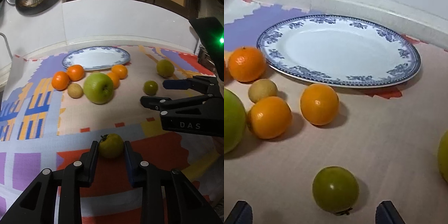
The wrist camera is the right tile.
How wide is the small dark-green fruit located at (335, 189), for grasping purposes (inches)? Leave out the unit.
1.1
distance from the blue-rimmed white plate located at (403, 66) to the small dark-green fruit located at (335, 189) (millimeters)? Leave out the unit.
197
